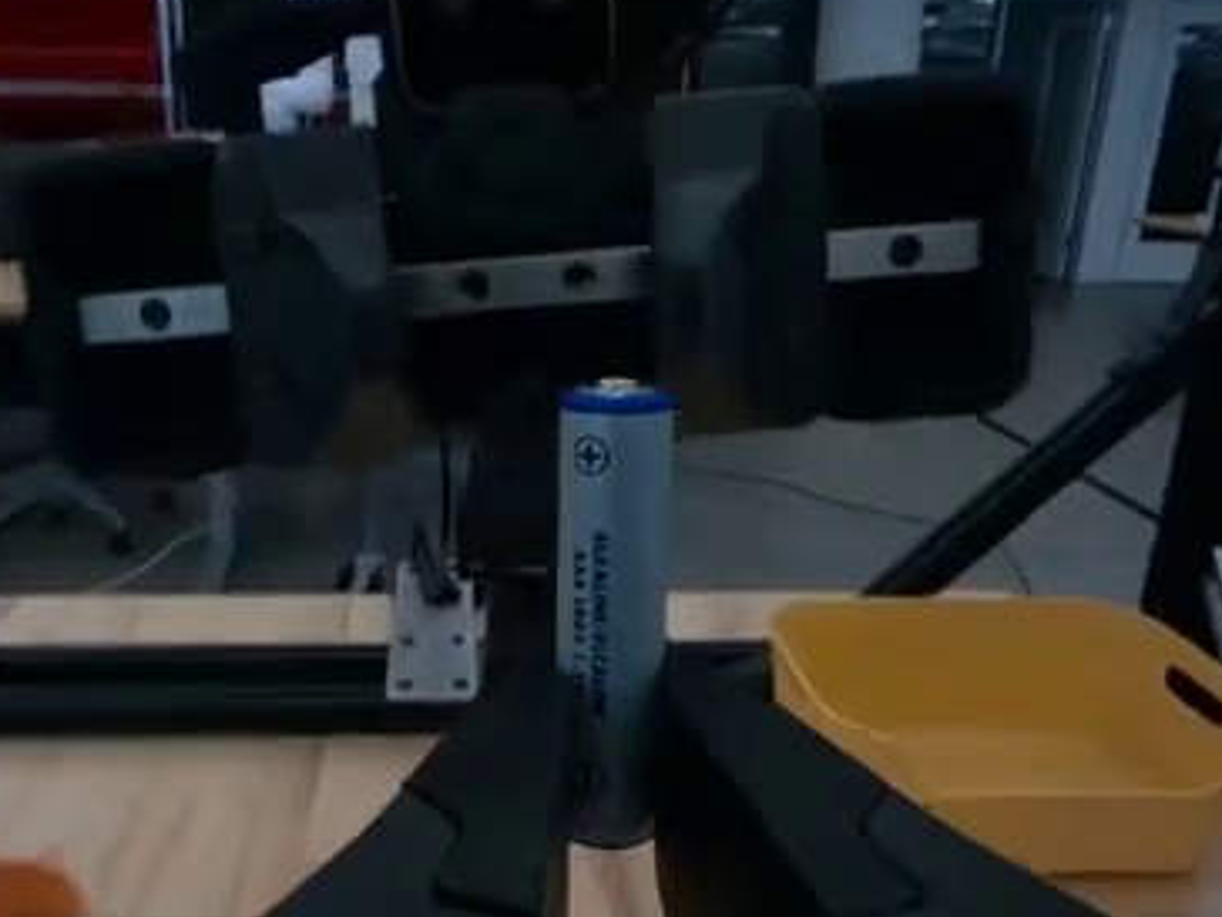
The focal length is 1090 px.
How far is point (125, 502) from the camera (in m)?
3.32
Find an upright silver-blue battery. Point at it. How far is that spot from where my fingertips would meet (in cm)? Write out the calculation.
Where the fingertips would meet: pixel (602, 701), depth ≈ 11.0 cm
Upright silver-blue battery: pixel (609, 586), depth ≈ 9.7 cm
Ahead = object depth - fingertip depth = 9.7 - 11.0 = -1.3 cm
Right of the fingertips ≈ -0.1 cm
Down from the fingertips ≈ -1.2 cm
Straight-line distance = √(ahead² + right² + down²) = √((-1.3)² + (-0.1)² + (-1.2)²) = 1.8 cm
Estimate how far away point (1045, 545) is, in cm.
298.0
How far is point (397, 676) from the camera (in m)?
0.61
